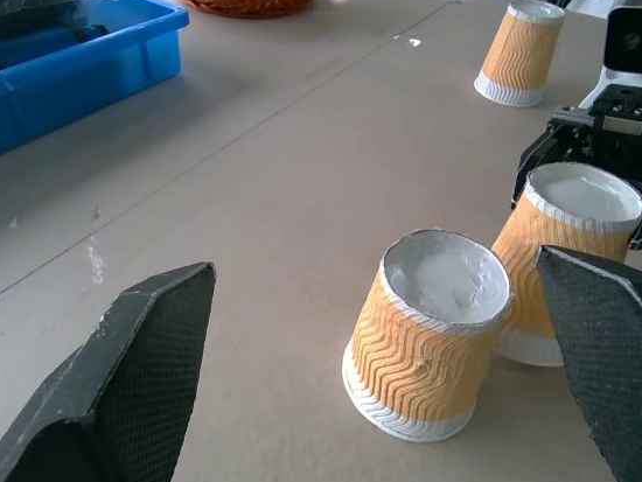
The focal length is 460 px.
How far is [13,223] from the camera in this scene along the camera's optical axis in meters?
0.311

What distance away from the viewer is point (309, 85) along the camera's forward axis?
466 millimetres

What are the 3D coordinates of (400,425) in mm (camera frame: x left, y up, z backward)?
(-37, -86, -212)

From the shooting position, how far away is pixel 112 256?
0.969ft

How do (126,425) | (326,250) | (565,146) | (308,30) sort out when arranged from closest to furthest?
(126,425), (565,146), (326,250), (308,30)

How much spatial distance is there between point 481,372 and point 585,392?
117mm

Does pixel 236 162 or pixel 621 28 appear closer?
pixel 621 28

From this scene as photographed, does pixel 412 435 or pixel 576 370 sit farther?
pixel 412 435

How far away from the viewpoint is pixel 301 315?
268 millimetres

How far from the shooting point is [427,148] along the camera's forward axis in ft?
1.307

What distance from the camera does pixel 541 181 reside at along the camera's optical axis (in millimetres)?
209

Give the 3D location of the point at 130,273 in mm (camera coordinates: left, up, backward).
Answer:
(117, -20, -285)

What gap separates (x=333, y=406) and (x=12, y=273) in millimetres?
210

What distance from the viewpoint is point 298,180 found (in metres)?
0.359

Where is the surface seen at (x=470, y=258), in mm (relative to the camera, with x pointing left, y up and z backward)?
(-63, -7, -191)

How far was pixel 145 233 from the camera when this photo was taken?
12.20 inches

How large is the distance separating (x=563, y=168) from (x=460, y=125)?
22.8cm

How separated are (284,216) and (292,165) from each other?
6.3cm

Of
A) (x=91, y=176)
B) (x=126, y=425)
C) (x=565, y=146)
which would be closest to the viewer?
(x=126, y=425)

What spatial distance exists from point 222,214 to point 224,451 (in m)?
0.166

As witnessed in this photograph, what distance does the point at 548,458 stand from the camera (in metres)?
0.211

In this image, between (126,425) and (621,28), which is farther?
(621,28)

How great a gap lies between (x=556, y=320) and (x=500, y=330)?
91 millimetres
